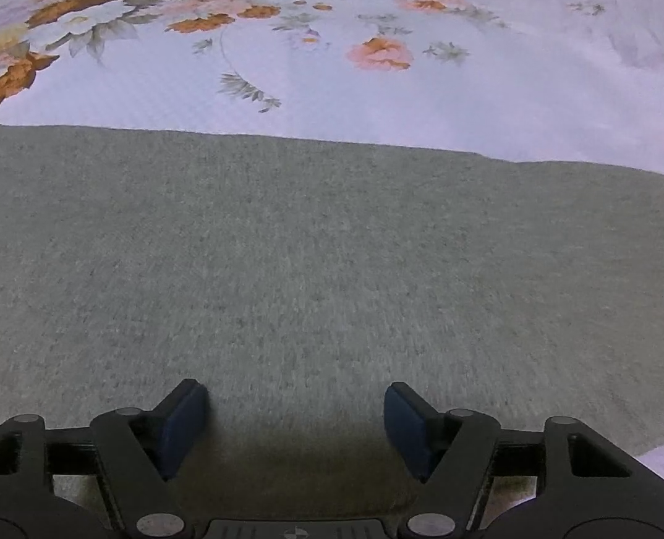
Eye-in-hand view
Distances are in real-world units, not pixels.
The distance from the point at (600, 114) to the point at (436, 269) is 29.1 cm.
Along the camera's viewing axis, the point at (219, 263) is 18.9 cm out.
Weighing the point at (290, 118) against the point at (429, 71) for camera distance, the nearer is the point at (290, 118).
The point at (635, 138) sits 33.7 cm from the camera.
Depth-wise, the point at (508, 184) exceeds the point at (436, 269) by 4.9 cm.
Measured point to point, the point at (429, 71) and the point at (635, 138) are 19.7 cm apart.
